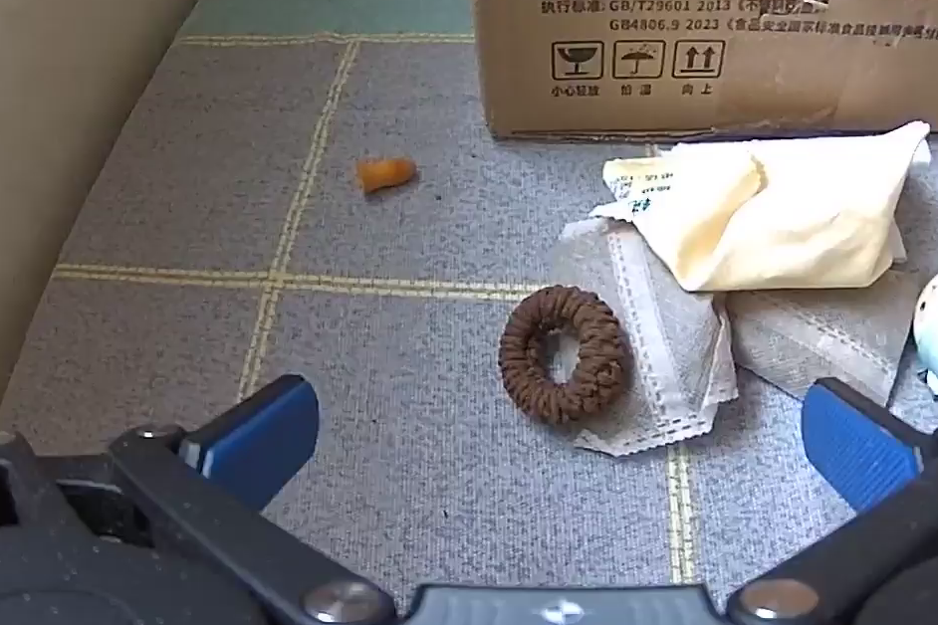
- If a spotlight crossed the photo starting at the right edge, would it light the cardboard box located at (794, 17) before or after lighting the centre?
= before
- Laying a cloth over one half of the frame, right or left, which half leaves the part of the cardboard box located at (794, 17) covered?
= right
